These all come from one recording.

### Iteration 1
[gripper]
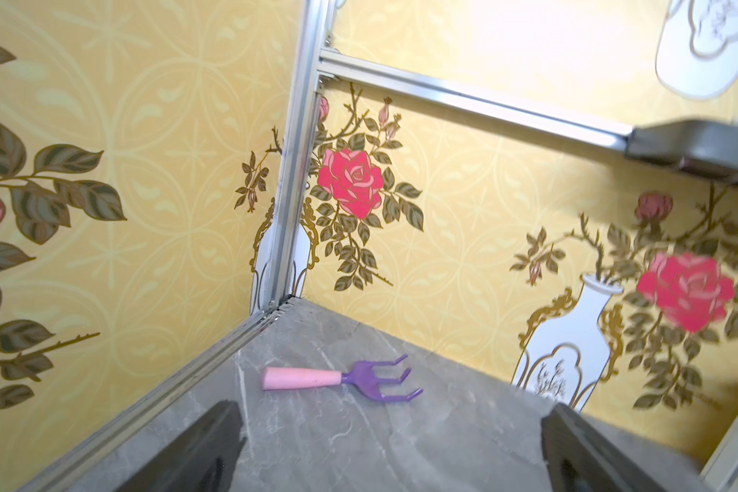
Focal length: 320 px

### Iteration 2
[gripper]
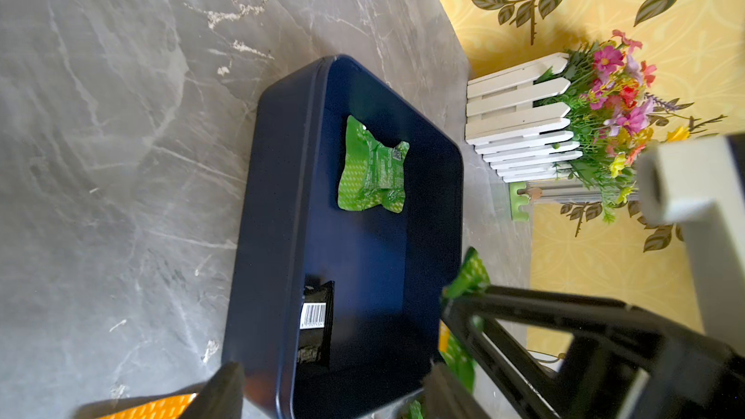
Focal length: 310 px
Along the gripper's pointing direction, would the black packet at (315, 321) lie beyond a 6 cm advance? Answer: yes
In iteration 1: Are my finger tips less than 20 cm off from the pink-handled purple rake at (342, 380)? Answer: no
